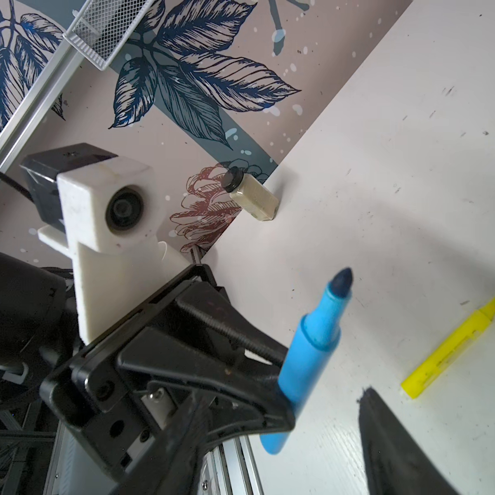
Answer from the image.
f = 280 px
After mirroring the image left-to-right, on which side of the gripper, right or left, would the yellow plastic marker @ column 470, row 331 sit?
left
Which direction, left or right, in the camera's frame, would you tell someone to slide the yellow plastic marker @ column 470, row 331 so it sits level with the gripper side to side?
left
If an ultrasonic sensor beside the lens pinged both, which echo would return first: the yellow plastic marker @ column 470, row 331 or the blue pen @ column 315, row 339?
the blue pen
